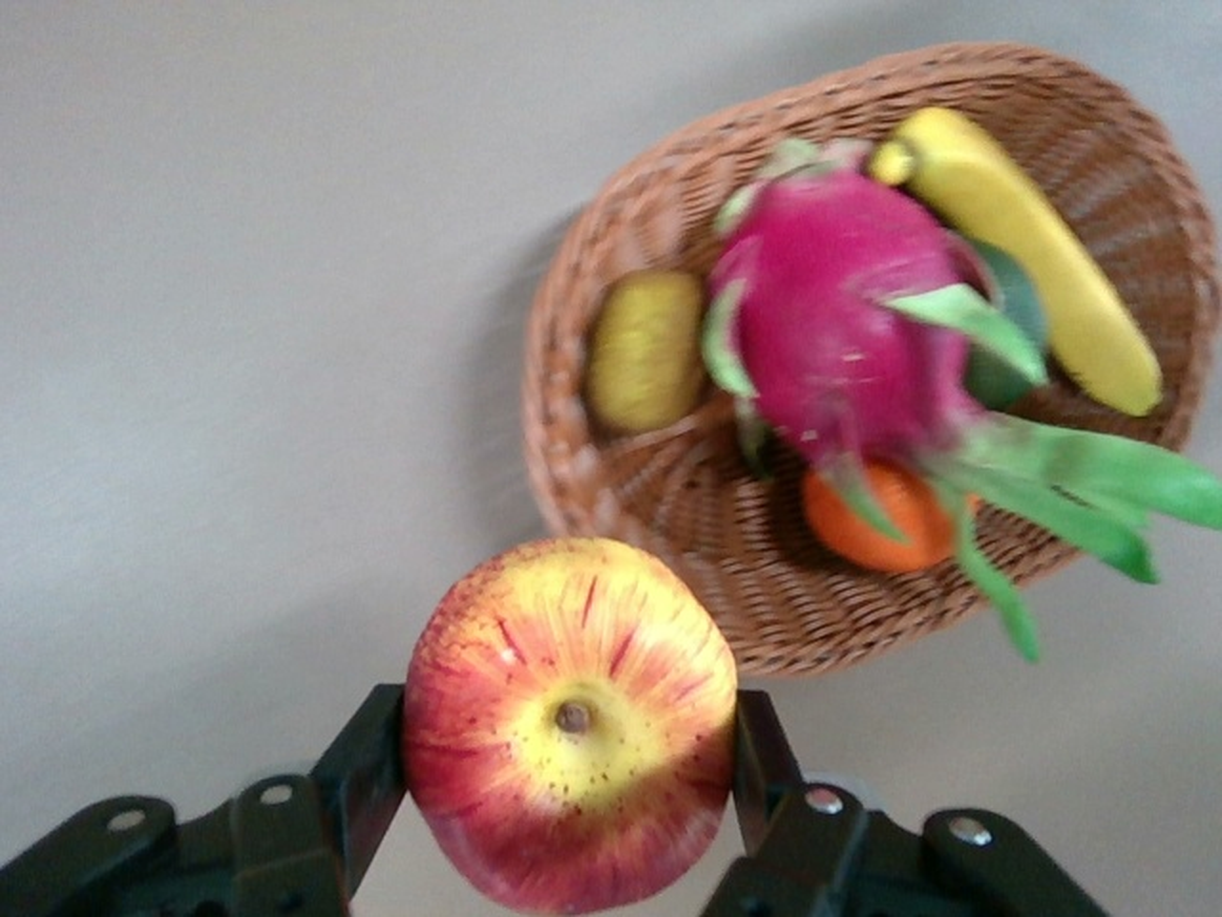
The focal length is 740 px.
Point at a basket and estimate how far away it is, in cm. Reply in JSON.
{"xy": [673, 491], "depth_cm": 34.7}
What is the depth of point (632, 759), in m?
0.133
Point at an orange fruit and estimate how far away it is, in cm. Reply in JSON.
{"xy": [902, 491], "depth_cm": 30.9}
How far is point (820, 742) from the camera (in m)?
0.396
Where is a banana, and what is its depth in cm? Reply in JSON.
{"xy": [940, 153], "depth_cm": 31.7}
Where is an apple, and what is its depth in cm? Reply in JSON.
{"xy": [569, 696], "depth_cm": 13.3}
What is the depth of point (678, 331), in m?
0.298
